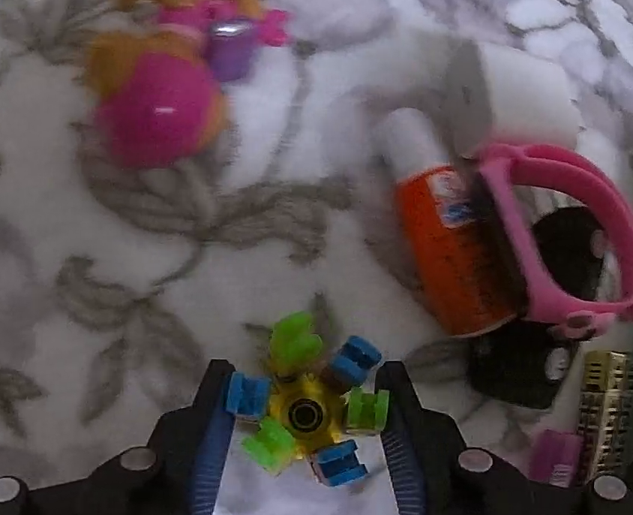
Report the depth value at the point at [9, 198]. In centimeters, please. I'd say 12.5 cm.
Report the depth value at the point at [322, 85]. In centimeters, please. I'd say 15.4 cm.
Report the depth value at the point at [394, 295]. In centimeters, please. I'd say 14.7 cm.
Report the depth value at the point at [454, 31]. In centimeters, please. I'd say 17.1 cm.
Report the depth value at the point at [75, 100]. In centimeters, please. I'd say 13.5 cm.
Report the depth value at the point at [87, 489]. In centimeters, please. I'd say 6.6 cm.
